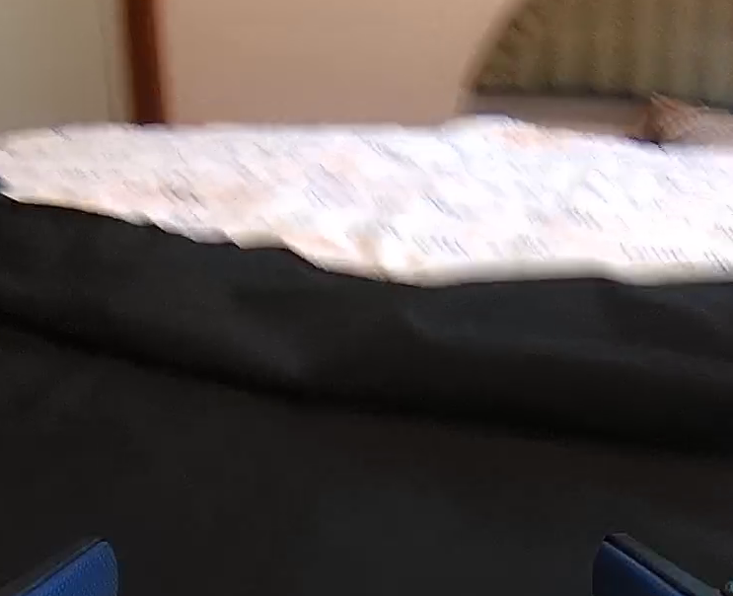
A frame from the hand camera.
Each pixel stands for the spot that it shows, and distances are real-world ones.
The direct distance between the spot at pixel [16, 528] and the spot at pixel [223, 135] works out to 63.1 cm.
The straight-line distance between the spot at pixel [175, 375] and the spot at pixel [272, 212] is 23.3 cm.
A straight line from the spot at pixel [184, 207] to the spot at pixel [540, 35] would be 109.2 cm long.
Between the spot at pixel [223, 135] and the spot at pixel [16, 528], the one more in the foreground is the spot at pixel [16, 528].
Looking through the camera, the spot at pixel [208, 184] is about 57.5 cm away.
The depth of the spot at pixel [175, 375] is 27.8 cm.
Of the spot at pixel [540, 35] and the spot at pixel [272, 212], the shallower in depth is the spot at pixel [272, 212].
